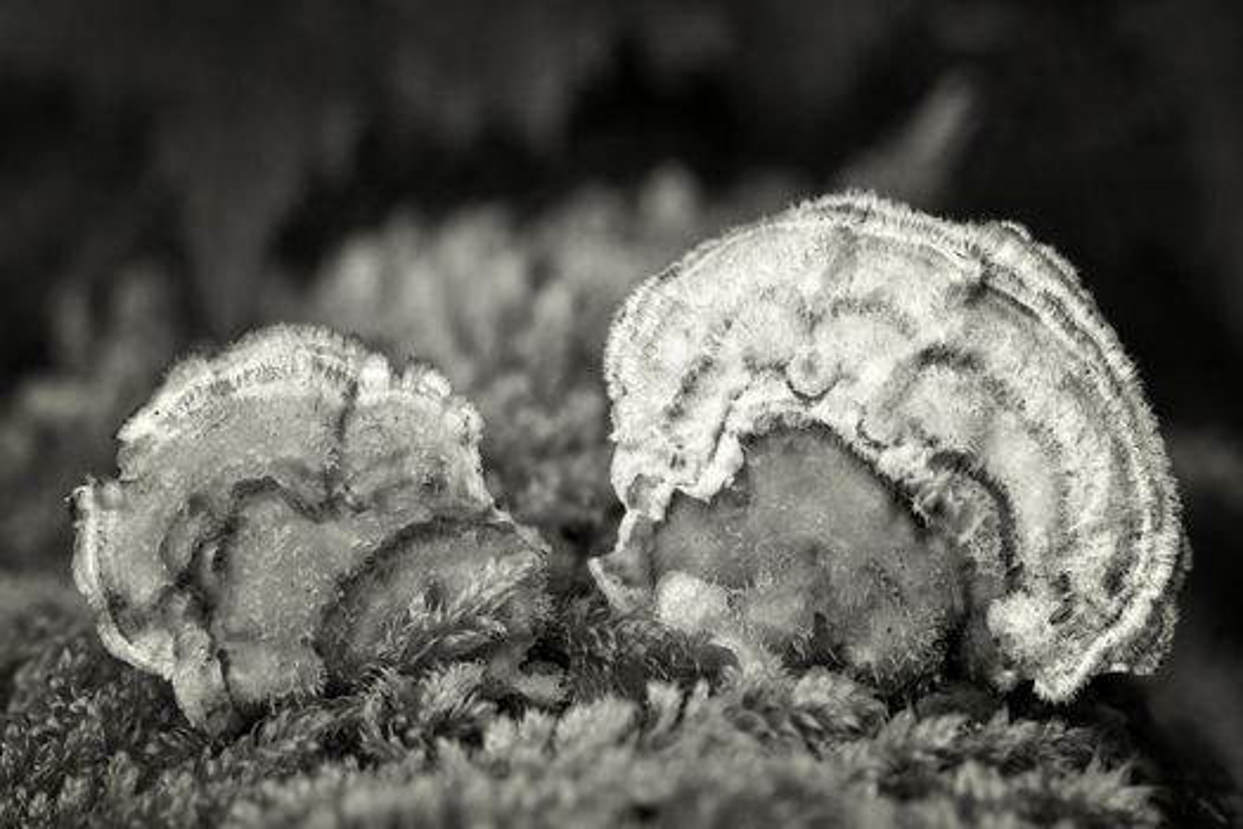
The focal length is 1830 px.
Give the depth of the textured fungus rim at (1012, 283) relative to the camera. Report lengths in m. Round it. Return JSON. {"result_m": 0.12}
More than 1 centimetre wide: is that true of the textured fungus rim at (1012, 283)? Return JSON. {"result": true}
